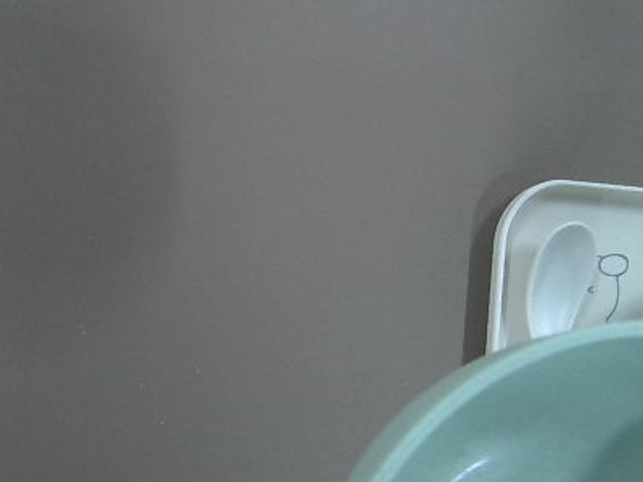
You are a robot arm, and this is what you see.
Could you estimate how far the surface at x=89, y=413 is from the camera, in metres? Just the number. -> 0.321
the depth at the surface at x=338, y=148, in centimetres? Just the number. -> 36.0
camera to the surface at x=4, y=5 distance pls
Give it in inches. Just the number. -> 11.9
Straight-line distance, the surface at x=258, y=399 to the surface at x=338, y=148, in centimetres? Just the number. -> 12.5
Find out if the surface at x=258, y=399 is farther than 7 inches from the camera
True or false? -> True
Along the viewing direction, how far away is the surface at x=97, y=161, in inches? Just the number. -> 12.6
